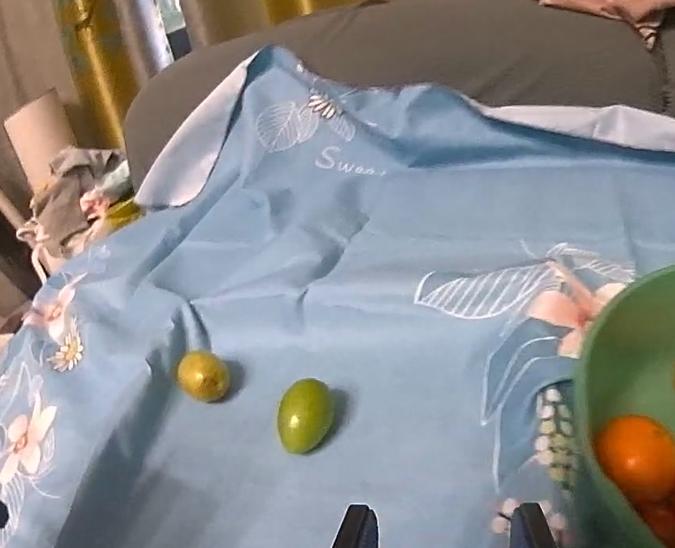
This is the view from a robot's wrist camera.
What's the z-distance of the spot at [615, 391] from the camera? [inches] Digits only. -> 8
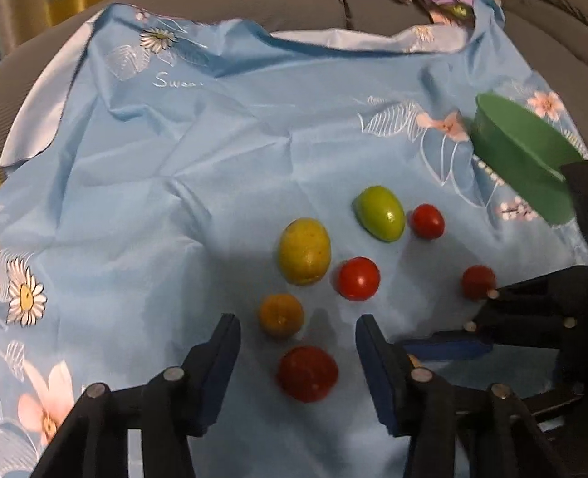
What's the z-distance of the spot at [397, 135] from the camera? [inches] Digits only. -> 11
